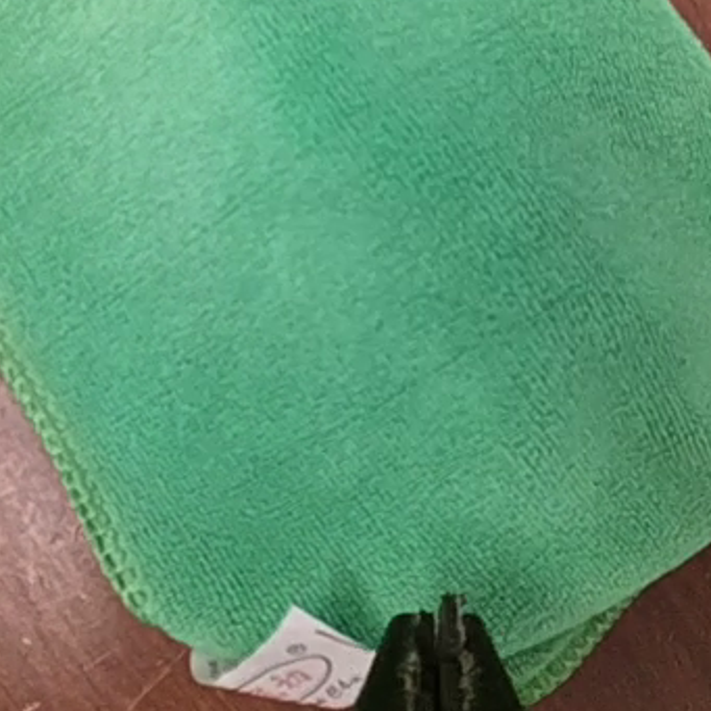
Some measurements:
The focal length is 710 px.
fingertip plane to the pinched green towel at pixel (336, 194) (centimetres): 3.9
Image up/down needed from the tool axis for the pinched green towel at pixel (336, 194): up
gripper lateral delta to the pinched green towel at pixel (336, 194) (centimetres; count right as positive): -1.5
